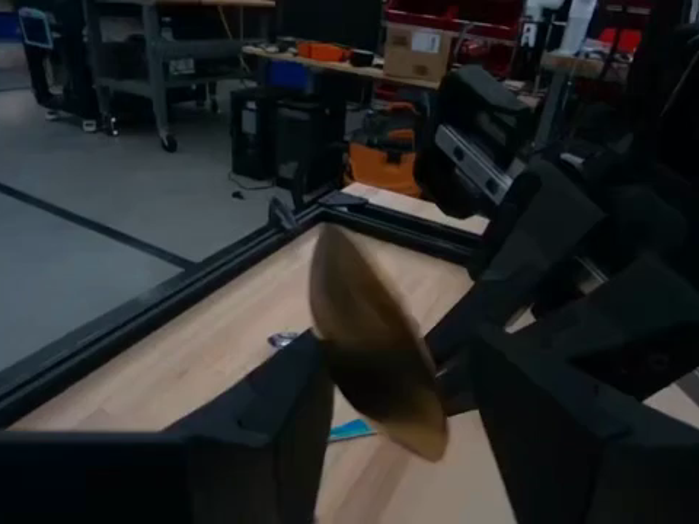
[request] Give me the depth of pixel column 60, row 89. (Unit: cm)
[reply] I'd say 375.7cm.
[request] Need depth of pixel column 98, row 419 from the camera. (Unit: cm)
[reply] It's 37.6cm away.
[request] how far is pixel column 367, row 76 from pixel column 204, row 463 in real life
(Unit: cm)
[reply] roughly 282.5cm
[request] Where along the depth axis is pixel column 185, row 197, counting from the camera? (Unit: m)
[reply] Roughly 2.799m from the viewpoint.
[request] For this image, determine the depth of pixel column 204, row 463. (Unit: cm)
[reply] Maybe 3.9cm.
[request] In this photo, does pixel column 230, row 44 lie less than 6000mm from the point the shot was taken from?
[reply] Yes
